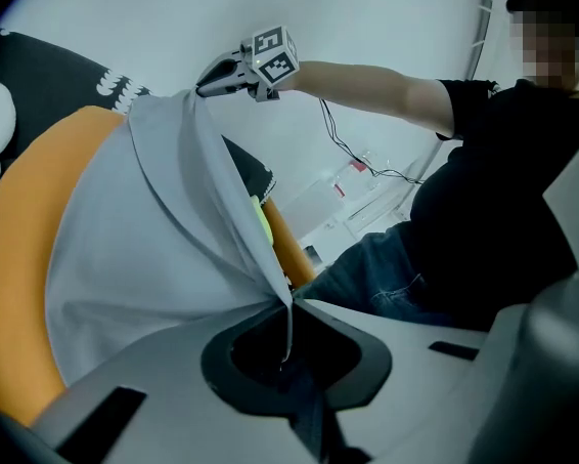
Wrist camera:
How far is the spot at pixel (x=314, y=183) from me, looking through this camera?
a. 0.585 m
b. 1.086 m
b. 1.086 m
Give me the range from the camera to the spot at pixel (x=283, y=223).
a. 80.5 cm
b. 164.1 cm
a. 80.5 cm
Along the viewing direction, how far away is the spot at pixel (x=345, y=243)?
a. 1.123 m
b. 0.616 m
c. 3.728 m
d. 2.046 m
d. 2.046 m
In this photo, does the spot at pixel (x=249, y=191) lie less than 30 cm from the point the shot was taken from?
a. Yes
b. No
b. No
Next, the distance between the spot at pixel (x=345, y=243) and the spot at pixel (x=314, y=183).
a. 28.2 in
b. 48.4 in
b. 48.4 in
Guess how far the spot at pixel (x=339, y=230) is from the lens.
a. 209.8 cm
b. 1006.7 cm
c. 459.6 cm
a. 209.8 cm
